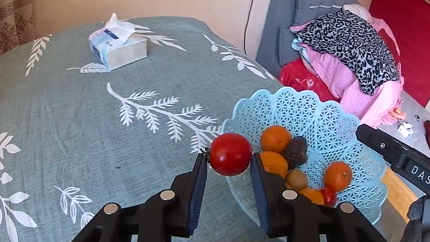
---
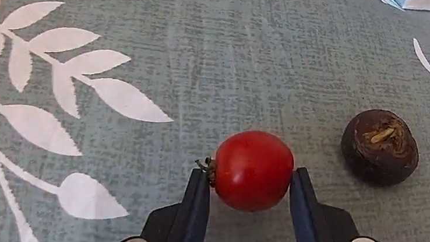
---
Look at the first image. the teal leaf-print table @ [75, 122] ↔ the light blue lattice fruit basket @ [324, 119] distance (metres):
0.37
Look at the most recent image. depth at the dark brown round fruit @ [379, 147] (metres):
0.15
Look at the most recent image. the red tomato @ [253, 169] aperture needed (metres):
0.03
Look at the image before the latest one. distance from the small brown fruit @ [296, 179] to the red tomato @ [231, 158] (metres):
0.12
